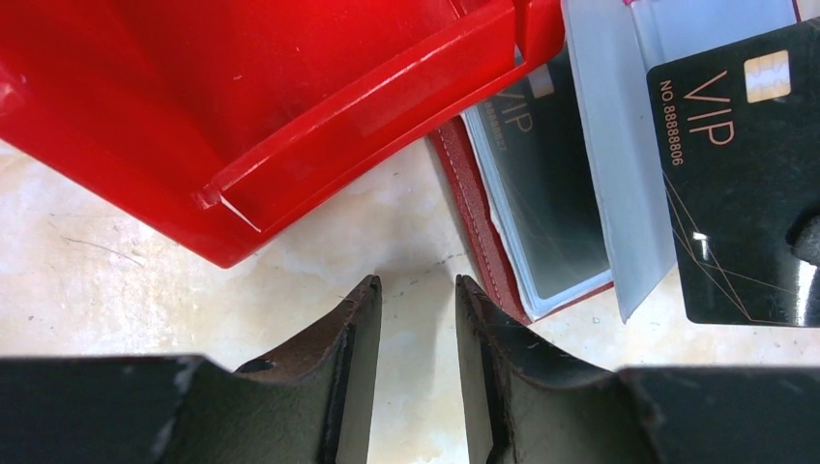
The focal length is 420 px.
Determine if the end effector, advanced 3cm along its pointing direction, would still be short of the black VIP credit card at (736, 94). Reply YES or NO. NO
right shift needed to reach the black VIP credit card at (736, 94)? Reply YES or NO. YES
